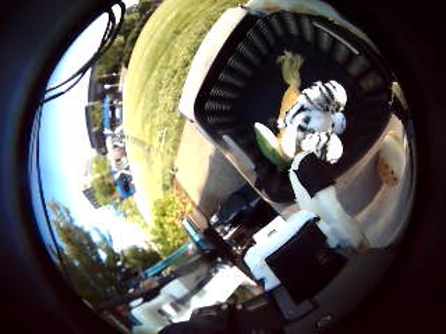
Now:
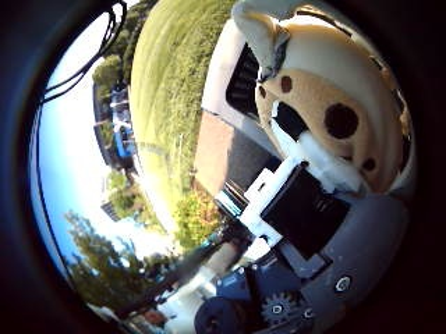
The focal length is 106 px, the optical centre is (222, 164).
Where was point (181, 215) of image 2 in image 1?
[158, 214]
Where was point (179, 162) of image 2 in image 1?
[160, 157]
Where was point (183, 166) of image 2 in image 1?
[164, 162]
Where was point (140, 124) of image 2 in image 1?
[129, 111]
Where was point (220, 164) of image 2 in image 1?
[201, 168]
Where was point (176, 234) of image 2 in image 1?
[152, 232]
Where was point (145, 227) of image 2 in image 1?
[125, 217]
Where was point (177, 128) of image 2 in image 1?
[162, 122]
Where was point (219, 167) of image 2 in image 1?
[200, 171]
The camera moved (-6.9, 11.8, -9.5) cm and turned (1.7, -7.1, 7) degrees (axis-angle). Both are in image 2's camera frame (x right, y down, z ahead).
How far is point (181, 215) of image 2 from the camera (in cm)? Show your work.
Same point in image 1: (158, 214)
Lens distortion: too large to triangulate
Estimated depth ≈ 184.2 cm
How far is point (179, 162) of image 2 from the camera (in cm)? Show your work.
Same point in image 1: (160, 157)
Lens distortion: too large to triangulate
Estimated depth ≈ 245.9 cm
